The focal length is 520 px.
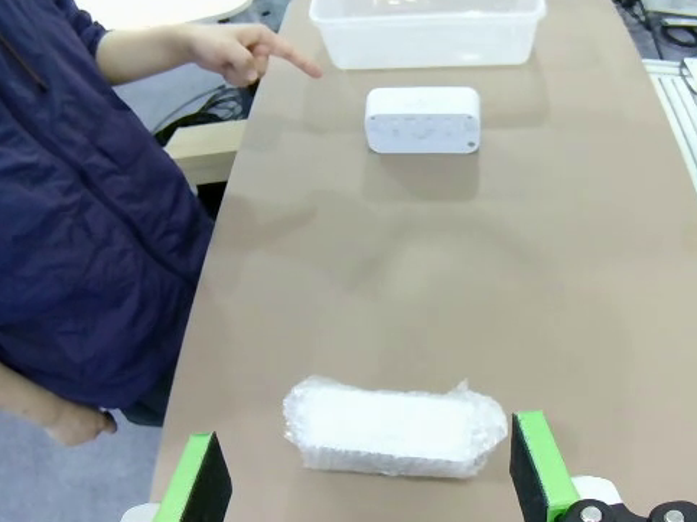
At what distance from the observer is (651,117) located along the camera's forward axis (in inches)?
24.46

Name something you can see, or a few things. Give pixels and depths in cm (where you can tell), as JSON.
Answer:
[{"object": "clear tub", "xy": [427, 9]}, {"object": "smooth white unwrapped clock", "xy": [424, 120], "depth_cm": 58.7}]

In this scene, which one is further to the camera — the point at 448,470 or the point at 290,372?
the point at 290,372

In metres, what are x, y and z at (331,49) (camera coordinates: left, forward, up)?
(0.026, 0.714, 0.305)

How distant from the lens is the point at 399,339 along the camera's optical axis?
1.672 ft

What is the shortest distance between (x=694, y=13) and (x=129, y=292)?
290.9 cm

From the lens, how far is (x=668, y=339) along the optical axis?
45.6cm

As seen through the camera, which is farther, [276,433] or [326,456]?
[276,433]

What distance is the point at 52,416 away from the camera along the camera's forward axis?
0.590 m

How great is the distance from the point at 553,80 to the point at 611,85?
87 mm

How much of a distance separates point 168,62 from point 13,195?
264 mm

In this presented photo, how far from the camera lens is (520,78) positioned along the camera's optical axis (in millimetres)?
693

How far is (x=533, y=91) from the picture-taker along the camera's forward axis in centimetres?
67.6

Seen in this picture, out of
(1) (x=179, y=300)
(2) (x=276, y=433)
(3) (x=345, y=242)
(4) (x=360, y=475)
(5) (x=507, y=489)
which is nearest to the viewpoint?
(5) (x=507, y=489)

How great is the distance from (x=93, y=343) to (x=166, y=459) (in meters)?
0.181

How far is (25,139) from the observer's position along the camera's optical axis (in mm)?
452

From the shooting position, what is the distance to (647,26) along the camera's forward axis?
6.912 feet

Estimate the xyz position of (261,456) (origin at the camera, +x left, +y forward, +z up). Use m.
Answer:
(0.082, 0.466, -0.183)
